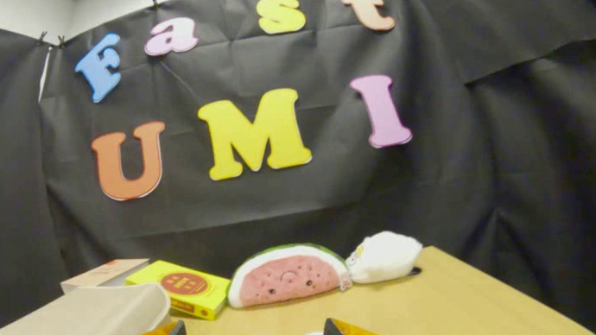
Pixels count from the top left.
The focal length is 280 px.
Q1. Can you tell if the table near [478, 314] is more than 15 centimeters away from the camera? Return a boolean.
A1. True

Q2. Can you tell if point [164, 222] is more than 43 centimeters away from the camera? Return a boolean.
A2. True

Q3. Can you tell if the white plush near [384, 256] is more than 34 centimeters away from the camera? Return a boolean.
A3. True

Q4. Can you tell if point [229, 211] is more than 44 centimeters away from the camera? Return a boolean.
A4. True

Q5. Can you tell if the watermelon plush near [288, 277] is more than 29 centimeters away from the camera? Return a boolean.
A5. True

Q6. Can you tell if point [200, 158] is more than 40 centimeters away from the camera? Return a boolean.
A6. True

